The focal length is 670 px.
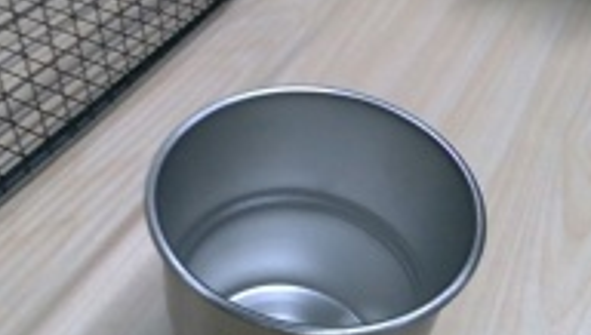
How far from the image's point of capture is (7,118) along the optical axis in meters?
0.285

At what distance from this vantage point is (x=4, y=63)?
311 millimetres

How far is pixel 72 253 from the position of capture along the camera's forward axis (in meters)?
0.241

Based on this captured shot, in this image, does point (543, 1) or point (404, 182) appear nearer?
point (404, 182)

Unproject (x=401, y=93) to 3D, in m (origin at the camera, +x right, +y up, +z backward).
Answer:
(0.050, 0.035, -0.326)

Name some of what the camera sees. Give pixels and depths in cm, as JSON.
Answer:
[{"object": "small steel cup", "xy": [312, 256], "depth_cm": 22.6}]

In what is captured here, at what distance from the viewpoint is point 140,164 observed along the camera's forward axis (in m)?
0.276

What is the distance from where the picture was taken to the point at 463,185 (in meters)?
0.168

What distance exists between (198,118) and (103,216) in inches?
3.99

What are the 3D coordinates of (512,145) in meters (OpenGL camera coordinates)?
(0.095, 0.010, -0.305)

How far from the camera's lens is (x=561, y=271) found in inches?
10.11

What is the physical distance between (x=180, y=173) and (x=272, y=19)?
206mm

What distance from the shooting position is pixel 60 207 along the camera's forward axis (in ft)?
0.840

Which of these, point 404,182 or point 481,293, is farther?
point 481,293

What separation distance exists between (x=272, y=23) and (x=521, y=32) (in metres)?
0.134

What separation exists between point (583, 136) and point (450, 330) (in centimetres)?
13.0

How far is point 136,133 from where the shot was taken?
290 millimetres
